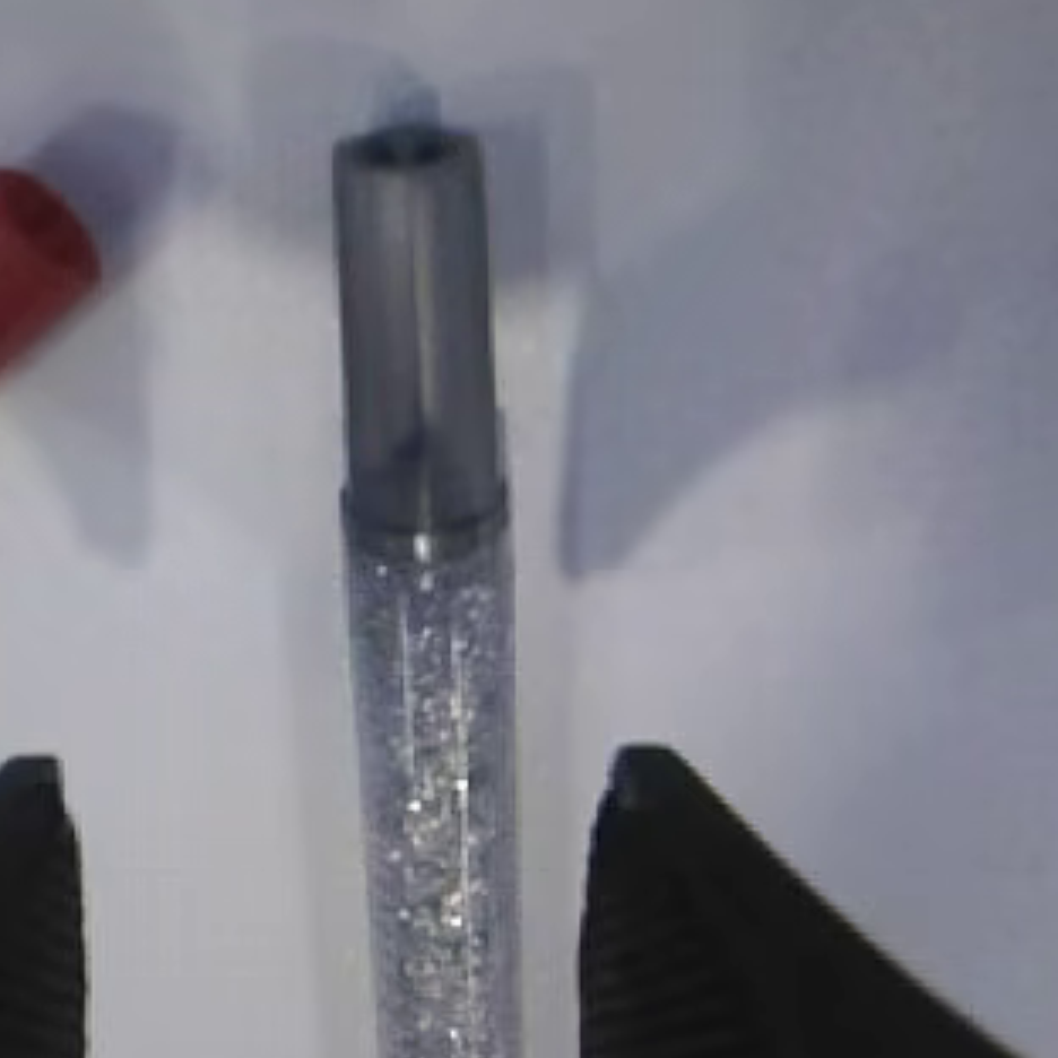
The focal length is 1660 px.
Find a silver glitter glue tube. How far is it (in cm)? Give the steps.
Pixel: (425, 825)
Endpoints: (359, 725), (515, 720)
Span in the image = sqrt((515 - 359)**2 + (725 - 720)**2) = 156 px
True span ~ 1.4 cm
Depth = focal length * true span / span in the image = 1660 * 1.4 / 156 = 14.9 cm
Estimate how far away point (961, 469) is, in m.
0.139
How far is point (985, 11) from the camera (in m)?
0.123
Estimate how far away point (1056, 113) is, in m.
0.126
